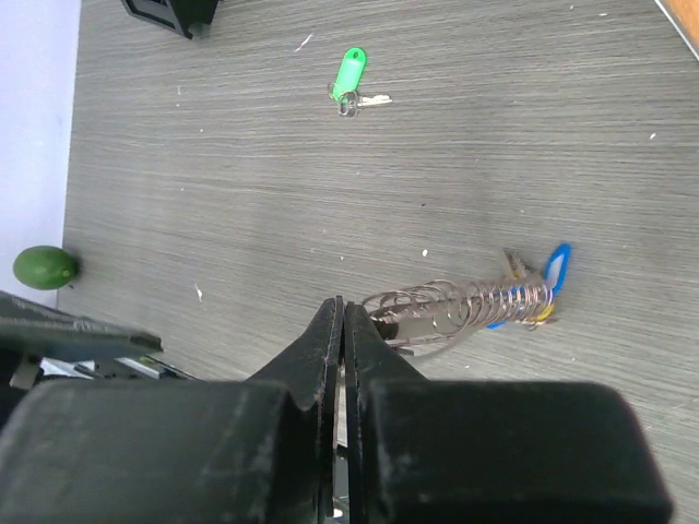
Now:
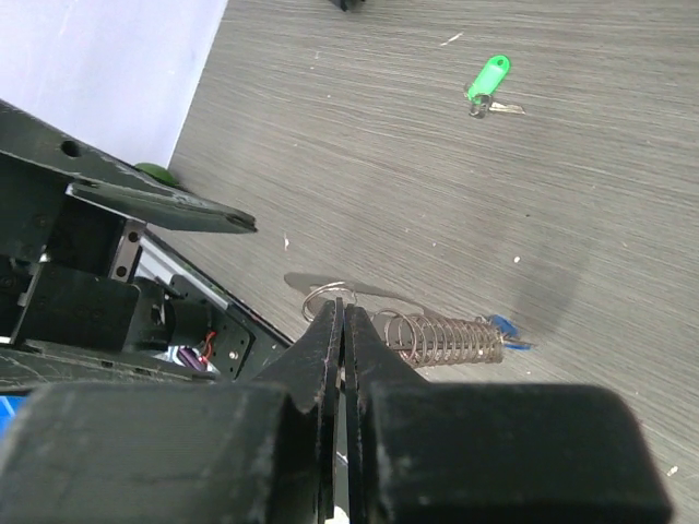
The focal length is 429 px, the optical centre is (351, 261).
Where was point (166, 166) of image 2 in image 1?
[60, 244]
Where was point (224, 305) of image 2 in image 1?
[155, 375]
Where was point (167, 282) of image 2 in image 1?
[91, 367]
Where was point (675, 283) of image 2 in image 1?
[578, 237]
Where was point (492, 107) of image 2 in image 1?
[360, 102]
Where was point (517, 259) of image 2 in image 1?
[425, 252]
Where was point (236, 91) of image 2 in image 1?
[109, 147]
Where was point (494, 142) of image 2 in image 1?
[371, 138]
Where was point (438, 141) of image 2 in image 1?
[318, 150]
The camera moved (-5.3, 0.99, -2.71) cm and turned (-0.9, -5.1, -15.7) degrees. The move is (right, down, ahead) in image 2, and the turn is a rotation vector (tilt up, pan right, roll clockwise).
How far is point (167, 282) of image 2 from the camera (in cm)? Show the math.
In image 1: (91, 367)
Lens distortion: small
Without the rotation = (91, 367) rotated by (0.9, 5.1, 15.7) degrees = (124, 290)
Disparity in x = 124 - 167 = -43 px
Pixels from centre = 124 - 351 = -227 px
Depth = (focal length * move right - pixels from centre * move ahead) / disparity = (429 * (-5.3) - (-227) * (-2.71)) / (-43) = (-2273.7 - 615.17) / (-43) = -2888.87 / (-43) = 67.2 cm
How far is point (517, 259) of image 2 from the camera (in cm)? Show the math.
In image 1: (425, 252)
Lens distortion: small
Without the rotation = (425, 252) rotated by (0.9, 5.1, 15.7) degrees = (465, 271)
Disparity in x = 465 - 517 = -52 px
Pixels from centre = 465 - 351 = 114 px
Depth = (focal length * move right - pixels from centre * move ahead) / disparity = (429 * (-5.3) - 114 * (-2.71)) / (-52) = (-2273.7 - (-308.94)) / (-52) = -1964.76 / (-52) = 37.8 cm
